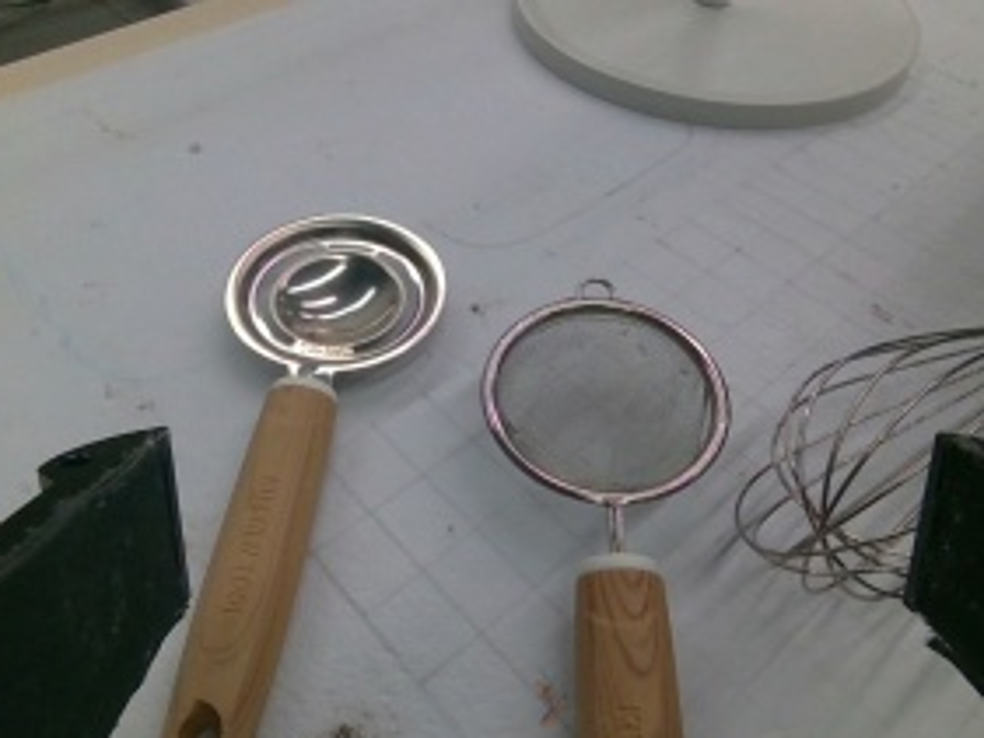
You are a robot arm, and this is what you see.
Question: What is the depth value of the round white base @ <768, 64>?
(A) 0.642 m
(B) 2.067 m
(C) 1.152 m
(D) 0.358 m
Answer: D

